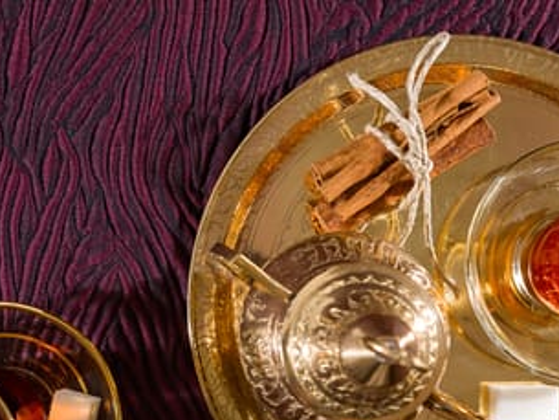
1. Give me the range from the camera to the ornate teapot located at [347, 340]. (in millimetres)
~530 mm
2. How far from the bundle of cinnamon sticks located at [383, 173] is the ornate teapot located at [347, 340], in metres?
~0.100 m
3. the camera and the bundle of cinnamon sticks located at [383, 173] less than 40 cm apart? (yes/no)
no
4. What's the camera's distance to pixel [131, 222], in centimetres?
~63.4 cm
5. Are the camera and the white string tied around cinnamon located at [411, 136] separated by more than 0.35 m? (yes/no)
yes
